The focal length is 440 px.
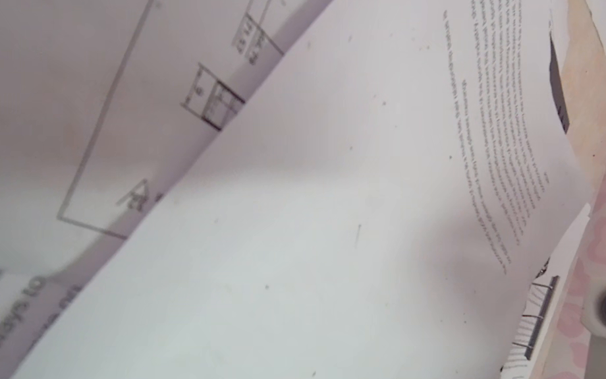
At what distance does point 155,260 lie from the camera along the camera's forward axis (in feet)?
0.297

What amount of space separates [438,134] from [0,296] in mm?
139

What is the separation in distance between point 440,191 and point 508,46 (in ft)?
0.235

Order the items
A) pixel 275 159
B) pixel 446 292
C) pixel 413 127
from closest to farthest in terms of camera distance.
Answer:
pixel 275 159 < pixel 413 127 < pixel 446 292

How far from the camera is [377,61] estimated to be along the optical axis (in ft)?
0.419

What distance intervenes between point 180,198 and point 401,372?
0.433ft

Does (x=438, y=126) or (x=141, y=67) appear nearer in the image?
(x=141, y=67)

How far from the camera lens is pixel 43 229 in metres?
0.074

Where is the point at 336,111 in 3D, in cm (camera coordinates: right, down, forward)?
(0.9, -1.9, 11.9)

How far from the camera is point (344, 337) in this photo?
0.467 ft

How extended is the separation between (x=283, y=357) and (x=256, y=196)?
0.149 feet

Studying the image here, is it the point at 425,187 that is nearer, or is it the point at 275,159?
the point at 275,159

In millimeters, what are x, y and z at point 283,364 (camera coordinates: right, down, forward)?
(-5, 47, 122)

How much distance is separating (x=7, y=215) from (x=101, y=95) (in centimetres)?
2.3

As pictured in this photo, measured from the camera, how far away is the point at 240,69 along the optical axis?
9.7 centimetres

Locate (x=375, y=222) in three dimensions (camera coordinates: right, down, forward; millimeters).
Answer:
(24, 11, 142)

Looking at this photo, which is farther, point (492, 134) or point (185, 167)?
point (492, 134)

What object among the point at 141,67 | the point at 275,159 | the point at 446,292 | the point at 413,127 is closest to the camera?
the point at 141,67

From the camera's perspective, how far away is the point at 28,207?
72 millimetres

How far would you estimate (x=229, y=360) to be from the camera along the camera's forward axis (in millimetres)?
107

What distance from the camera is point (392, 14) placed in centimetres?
12.8

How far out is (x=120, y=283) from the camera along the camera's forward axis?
86 mm

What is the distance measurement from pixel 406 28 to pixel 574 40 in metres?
0.225
